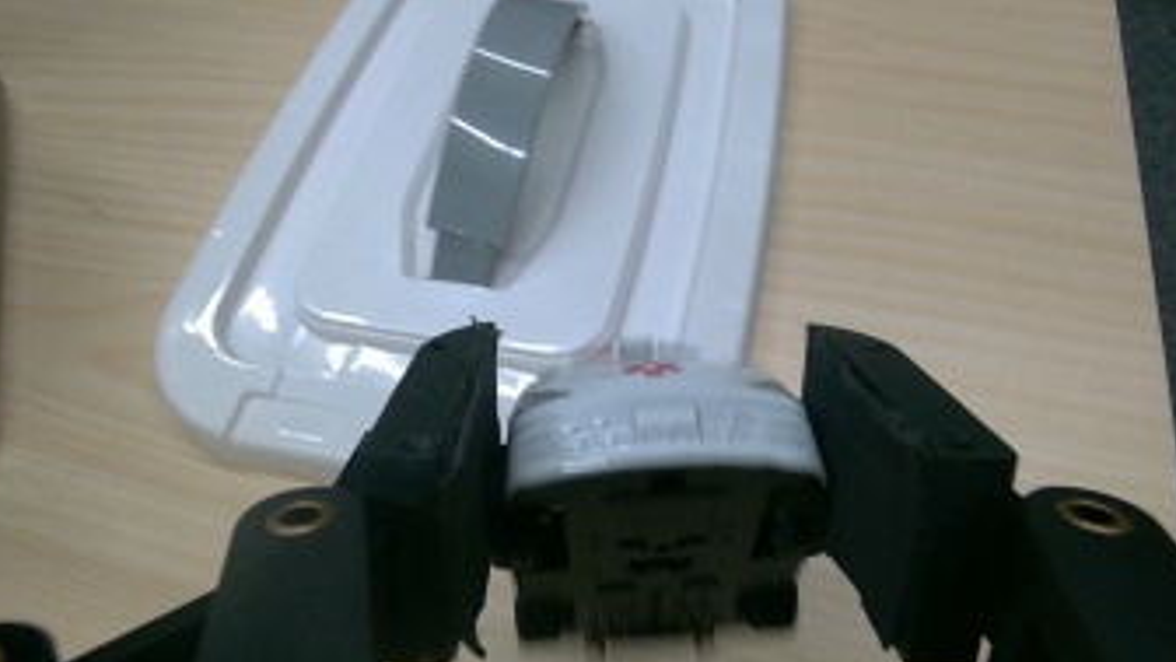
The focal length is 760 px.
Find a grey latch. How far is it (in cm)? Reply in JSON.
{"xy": [530, 26], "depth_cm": 23.0}
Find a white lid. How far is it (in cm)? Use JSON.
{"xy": [306, 306], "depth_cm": 22.8}
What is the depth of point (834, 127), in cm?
25.9
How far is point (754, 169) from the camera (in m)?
0.239
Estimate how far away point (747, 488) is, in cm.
8.5
